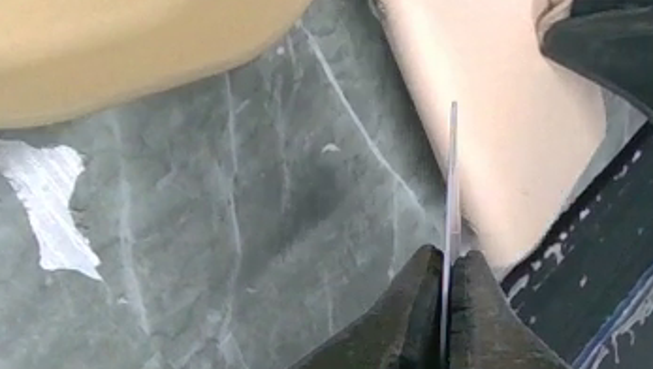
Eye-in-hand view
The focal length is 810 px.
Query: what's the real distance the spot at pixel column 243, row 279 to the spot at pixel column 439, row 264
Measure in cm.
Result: It's about 10.6 centimeters.
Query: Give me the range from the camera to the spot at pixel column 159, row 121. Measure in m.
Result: Looks like 0.205 meters.
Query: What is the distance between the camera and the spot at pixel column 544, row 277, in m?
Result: Somewhere near 0.312 meters.
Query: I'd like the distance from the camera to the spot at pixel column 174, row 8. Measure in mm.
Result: I'd estimate 188 millimeters.
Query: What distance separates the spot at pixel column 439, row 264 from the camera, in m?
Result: Somewhere near 0.132 meters.
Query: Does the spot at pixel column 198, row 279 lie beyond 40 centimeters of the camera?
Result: nope
